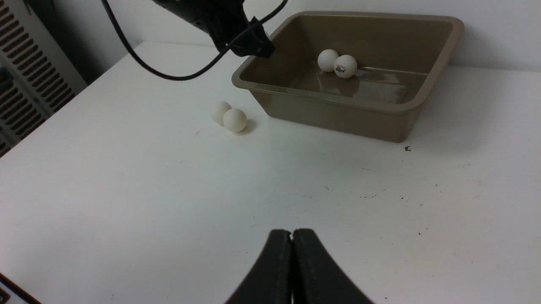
Query: Tell me if pixel (423, 279) is beyond 200 millimeters from the camera. Write 1 for yes and 0 for no.
Result: 1
Query: What depth does the camera see pixel (516, 15) at? Roughly is fine.
Result: about 548 millimeters
Query: So how far away from us is pixel (143, 161) in this picture? Roughly is fine.
Result: about 673 millimeters
Query: does pixel (376, 235) sit further than 900 millimeters away from the lens
Write 1 for yes and 0 for no.
Result: 0
Query: Where along the depth axis is pixel (372, 126), counting from the camera? Roughly is fine.
Result: about 538 millimeters
Query: What is the distance between the camera and pixel (61, 218)? Roughly is fine.
Result: about 623 millimeters
Query: In this picture, how far from the camera is pixel (274, 58)? Roughly is fine.
Result: about 682 millimeters
